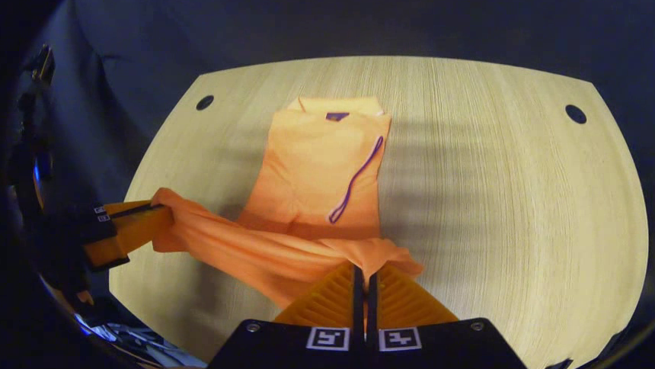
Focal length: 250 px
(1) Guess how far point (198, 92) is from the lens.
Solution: Estimated at 57.0 cm.
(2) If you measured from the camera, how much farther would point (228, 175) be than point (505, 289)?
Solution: Just about 19.5 cm.
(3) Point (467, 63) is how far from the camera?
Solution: About 39.3 cm from the camera.
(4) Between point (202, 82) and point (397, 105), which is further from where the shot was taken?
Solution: Point (202, 82) is the farther one.
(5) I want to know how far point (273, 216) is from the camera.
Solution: 35.5 cm or so.
